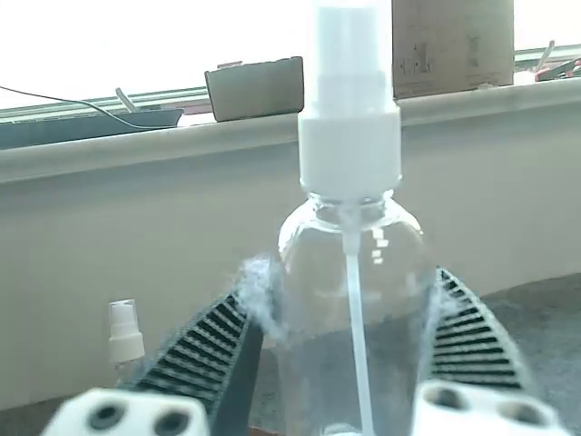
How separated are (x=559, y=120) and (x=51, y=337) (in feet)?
2.165

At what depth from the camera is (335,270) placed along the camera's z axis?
0.102 m

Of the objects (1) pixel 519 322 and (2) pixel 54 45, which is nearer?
(1) pixel 519 322

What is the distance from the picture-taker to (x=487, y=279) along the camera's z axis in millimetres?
539

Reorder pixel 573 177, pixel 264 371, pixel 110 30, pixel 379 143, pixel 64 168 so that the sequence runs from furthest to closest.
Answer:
pixel 110 30 → pixel 573 177 → pixel 264 371 → pixel 64 168 → pixel 379 143

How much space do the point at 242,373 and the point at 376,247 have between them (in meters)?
0.045

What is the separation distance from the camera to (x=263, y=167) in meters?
0.461

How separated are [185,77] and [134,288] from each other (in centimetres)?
39.3

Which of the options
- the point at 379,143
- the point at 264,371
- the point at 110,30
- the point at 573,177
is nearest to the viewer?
the point at 379,143

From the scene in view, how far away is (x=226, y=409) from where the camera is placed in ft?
0.291

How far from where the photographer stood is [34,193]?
416 mm

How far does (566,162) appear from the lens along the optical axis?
0.543 metres

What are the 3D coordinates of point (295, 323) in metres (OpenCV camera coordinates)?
(0.001, 0.029, 0.111)

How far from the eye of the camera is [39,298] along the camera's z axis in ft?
1.411

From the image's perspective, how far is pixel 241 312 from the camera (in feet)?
0.371

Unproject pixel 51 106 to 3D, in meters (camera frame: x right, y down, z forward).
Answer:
(-0.380, -0.174, 0.654)

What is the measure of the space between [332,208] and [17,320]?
45.4cm

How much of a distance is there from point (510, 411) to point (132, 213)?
0.423 meters

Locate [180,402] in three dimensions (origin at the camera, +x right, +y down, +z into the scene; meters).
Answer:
(-0.021, 0.036, 0.080)

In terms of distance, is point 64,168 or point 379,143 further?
point 64,168

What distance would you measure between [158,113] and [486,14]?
422 millimetres

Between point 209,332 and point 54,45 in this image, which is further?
point 54,45

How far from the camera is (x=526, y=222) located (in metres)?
0.543
